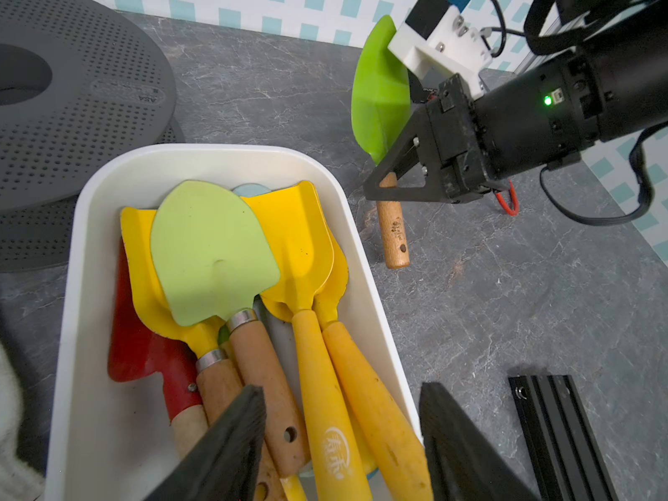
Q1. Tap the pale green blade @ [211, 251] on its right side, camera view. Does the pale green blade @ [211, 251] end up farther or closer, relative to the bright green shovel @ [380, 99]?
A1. farther

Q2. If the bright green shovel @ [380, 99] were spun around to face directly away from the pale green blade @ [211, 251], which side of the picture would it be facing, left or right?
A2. right

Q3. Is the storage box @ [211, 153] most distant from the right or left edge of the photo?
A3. right

